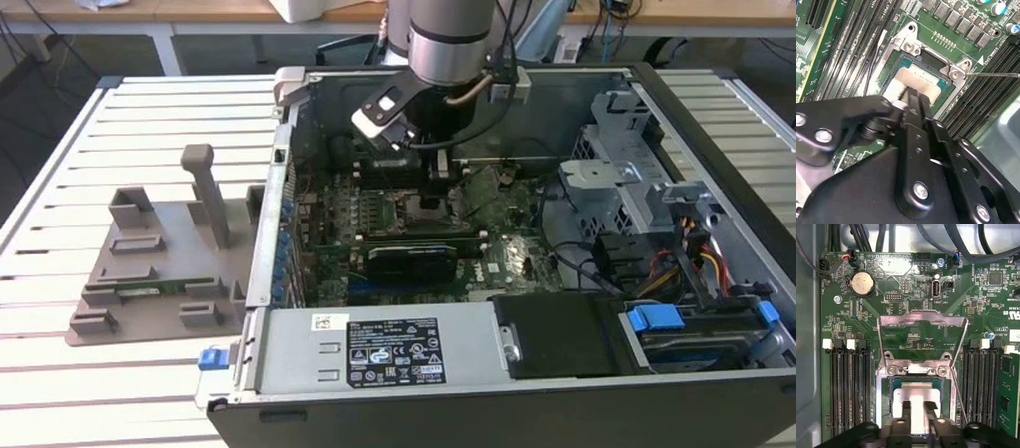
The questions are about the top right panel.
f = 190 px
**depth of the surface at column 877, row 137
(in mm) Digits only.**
113

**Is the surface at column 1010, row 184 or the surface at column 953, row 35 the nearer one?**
surface at column 1010, row 184

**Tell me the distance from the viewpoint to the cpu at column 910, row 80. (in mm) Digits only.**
160

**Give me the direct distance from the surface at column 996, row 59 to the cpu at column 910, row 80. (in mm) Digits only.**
76

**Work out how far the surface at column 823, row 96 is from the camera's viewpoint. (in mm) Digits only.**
169

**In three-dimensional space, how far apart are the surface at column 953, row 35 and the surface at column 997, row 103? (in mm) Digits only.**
80

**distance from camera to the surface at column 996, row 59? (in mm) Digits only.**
159

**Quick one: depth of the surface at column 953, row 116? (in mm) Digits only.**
186

